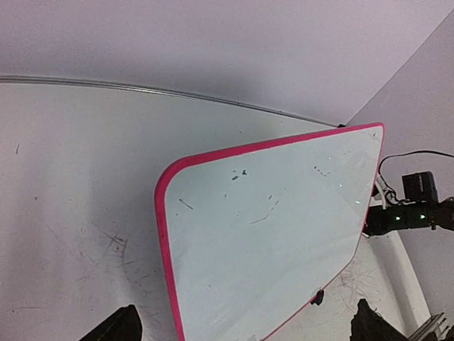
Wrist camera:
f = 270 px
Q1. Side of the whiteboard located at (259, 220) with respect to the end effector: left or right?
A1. Pretty sure it's right.

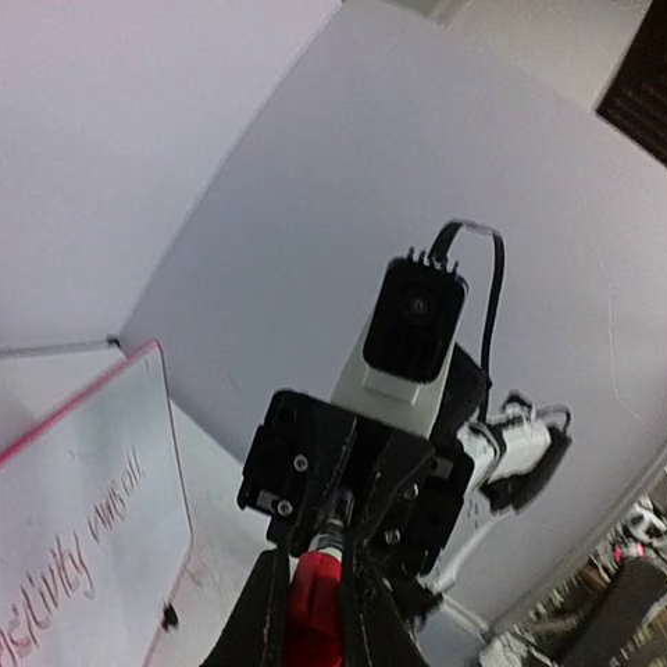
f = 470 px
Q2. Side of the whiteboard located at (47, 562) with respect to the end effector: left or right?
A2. Pretty sure it's left.

